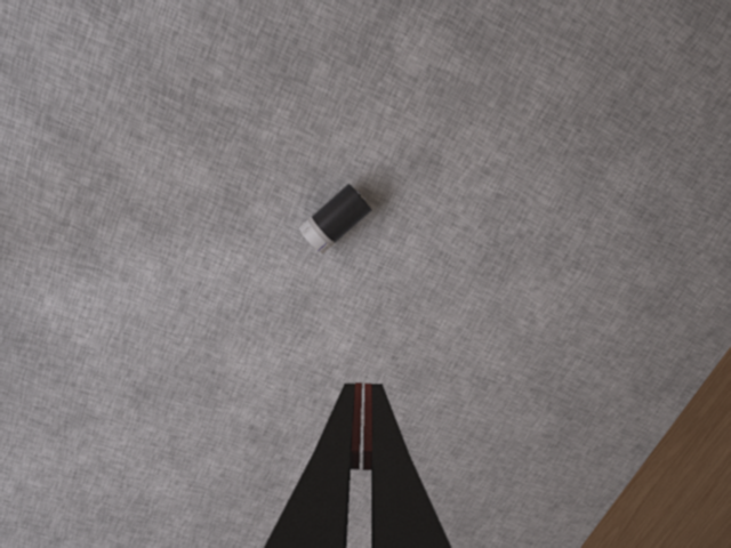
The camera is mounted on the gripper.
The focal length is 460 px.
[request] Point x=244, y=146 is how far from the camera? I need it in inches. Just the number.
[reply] 16.2
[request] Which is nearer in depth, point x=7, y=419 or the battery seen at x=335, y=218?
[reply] battery seen at x=335, y=218
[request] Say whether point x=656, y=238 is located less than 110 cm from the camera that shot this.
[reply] Yes.
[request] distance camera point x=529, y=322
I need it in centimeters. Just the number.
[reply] 49.3
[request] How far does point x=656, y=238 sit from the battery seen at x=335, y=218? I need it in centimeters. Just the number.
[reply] 33.4
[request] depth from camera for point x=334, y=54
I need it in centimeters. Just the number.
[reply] 39.5
